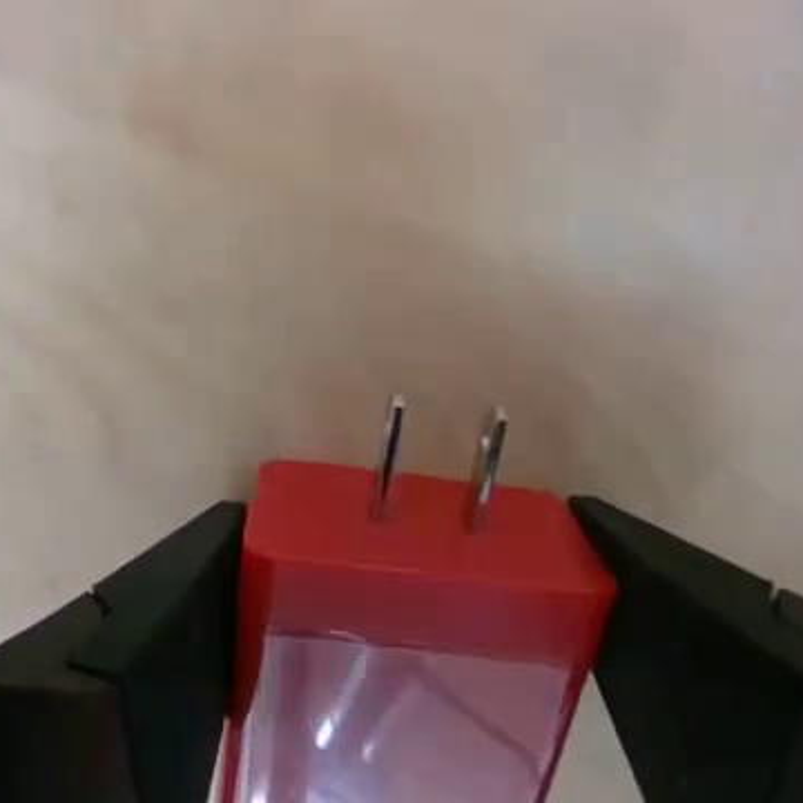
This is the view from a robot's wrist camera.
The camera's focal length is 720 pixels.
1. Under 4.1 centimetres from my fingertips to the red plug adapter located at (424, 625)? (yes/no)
Yes.
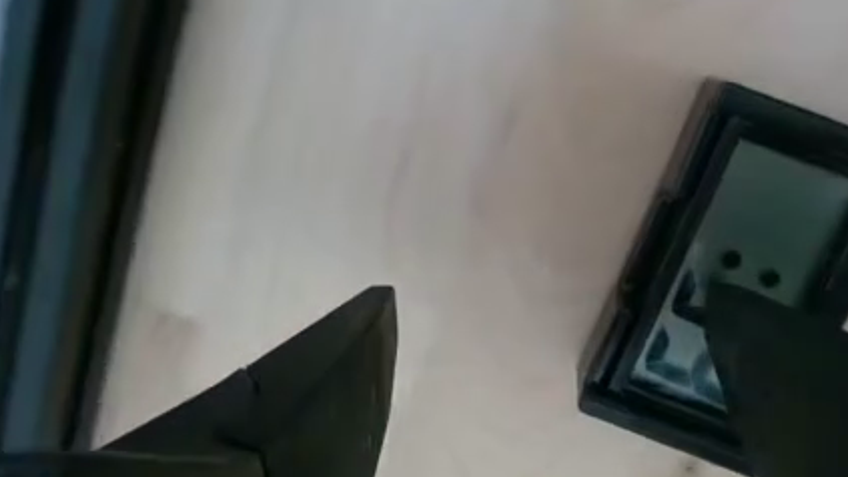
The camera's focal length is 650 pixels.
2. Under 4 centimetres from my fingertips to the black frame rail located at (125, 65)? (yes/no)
No.
